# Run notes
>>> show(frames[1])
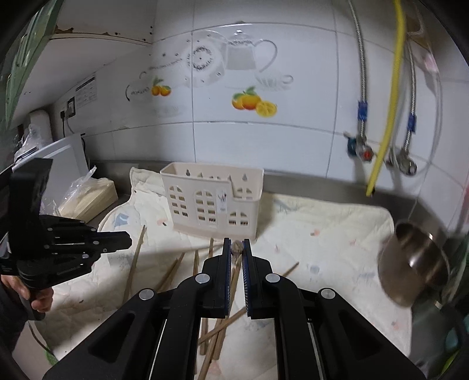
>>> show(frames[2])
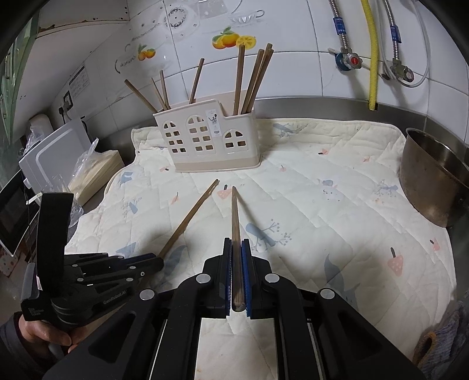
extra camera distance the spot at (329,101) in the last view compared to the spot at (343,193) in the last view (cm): 7
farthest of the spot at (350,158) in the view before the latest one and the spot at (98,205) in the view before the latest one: spot at (98,205) in the view before the latest one
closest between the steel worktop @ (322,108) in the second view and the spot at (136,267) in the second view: spot at (136,267) in the second view
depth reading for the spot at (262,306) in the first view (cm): 6
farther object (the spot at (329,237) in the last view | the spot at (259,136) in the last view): spot at (259,136) in the last view
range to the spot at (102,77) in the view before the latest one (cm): 38
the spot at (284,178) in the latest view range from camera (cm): 30
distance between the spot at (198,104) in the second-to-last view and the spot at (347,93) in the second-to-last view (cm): 34
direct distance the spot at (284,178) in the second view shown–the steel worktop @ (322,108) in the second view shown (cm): 19
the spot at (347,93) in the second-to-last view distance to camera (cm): 28
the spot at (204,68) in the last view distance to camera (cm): 35
